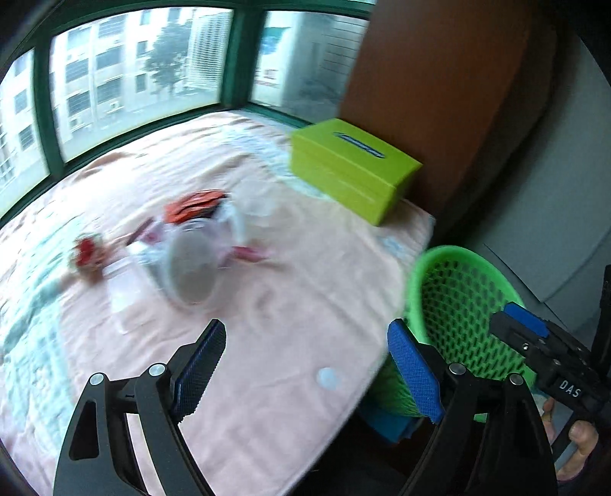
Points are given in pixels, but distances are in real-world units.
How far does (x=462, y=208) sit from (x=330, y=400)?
769 mm

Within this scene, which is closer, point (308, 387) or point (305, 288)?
point (308, 387)

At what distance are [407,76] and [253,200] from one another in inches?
14.74

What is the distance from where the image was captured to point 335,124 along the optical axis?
16.46 inches

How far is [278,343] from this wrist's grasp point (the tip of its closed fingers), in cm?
11.4

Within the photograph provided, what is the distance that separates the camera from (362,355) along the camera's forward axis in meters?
0.23

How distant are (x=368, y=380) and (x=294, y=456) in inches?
4.33

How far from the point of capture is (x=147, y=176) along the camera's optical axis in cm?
36.0

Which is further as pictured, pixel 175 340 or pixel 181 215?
pixel 181 215

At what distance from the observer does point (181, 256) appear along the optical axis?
20.0 cm

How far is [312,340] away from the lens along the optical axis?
0.24 m

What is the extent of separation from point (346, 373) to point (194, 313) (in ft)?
0.56

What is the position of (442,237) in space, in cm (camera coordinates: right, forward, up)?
(52.2, 78.1, 8.3)

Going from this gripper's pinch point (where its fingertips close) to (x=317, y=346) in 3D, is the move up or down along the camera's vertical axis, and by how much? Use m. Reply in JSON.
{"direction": "down", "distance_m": 0.057}

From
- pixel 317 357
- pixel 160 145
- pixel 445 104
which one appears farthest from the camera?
pixel 160 145

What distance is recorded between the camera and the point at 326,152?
0.35 meters

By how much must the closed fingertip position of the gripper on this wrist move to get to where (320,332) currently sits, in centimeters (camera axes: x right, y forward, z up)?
(1.7, 11.4, -4.4)

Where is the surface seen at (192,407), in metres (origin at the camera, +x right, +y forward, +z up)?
(-0.042, 0.067, -0.055)

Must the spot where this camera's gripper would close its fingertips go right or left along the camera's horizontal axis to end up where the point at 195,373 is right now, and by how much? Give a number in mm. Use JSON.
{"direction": "left", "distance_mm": 42}

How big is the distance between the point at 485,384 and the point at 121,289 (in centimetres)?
33.4

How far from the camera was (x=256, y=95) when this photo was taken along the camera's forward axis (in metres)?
0.70

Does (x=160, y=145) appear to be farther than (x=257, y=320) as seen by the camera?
Yes

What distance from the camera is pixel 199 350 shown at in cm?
8.5

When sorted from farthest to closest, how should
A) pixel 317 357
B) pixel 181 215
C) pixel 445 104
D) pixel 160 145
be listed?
pixel 160 145 → pixel 445 104 → pixel 181 215 → pixel 317 357

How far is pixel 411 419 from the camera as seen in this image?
1.149ft

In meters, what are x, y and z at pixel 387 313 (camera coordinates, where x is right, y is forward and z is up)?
(0.102, 0.274, -0.067)

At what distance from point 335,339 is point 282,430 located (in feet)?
0.37
